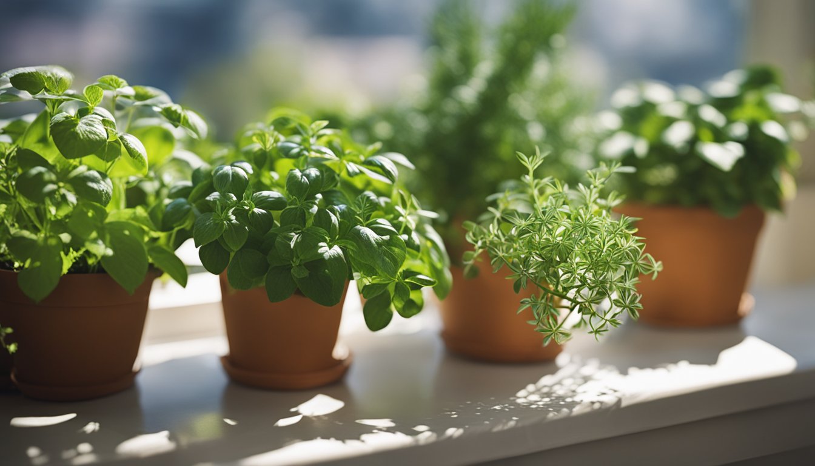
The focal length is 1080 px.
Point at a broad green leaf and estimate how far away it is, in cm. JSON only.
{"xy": [125, 255], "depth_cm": 85.8}
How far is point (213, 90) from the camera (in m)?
1.287
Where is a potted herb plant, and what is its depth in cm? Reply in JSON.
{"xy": [308, 247], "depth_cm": 84.9}
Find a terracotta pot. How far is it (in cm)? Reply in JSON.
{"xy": [697, 264], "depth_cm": 112.7}
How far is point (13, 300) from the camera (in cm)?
88.4
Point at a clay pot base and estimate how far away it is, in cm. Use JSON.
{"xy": [288, 378], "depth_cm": 95.2}
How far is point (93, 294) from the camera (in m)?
0.890
